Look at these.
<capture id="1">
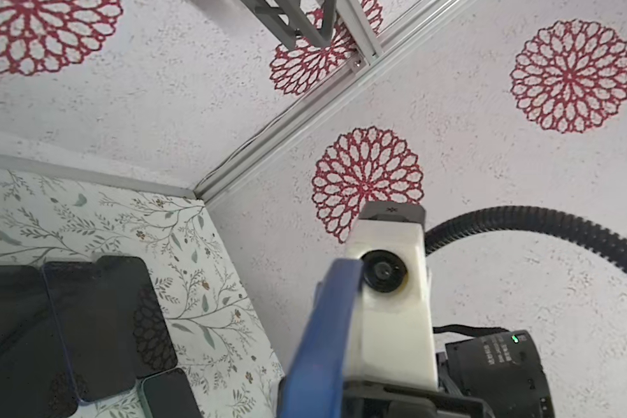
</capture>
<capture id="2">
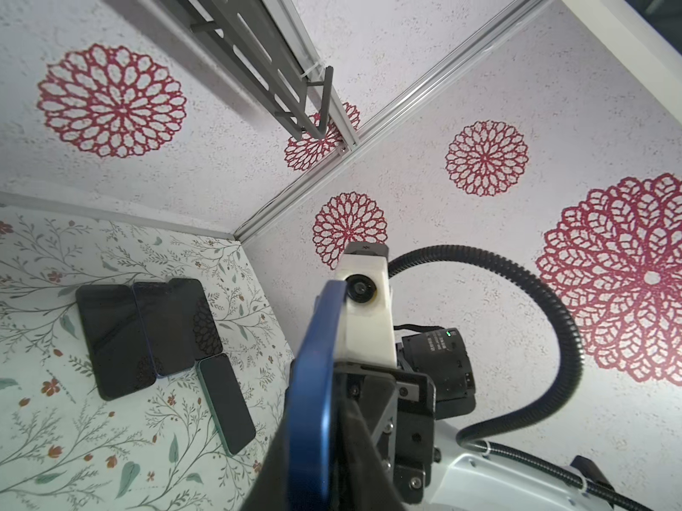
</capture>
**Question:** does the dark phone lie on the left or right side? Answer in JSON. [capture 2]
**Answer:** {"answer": "left"}

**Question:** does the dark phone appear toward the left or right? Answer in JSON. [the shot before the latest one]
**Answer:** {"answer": "left"}

